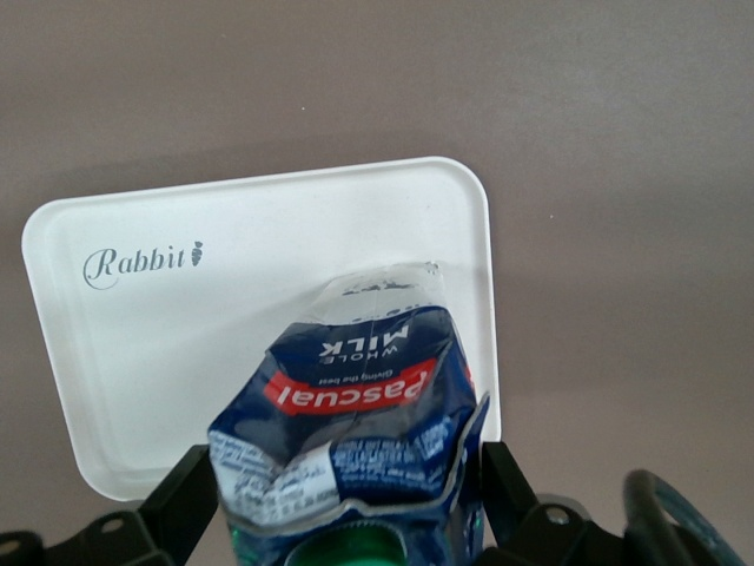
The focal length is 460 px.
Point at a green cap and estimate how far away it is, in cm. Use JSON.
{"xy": [357, 543], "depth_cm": 10.3}
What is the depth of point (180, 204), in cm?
29.0
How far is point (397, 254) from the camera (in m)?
0.29
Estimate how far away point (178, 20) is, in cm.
27.4
